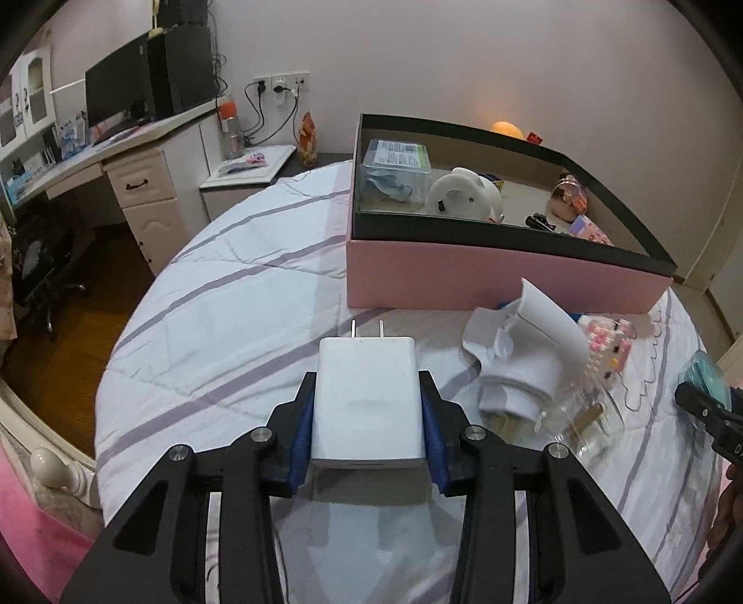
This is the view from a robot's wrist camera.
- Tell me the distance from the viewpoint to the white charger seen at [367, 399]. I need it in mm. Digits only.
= 92
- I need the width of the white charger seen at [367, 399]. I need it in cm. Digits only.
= 4
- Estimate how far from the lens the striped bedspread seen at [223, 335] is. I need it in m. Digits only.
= 0.14
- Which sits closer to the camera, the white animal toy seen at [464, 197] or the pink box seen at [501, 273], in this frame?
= pink box
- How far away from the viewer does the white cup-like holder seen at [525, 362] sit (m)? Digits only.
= 0.10
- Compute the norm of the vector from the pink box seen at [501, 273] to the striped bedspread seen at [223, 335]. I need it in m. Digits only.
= 0.15
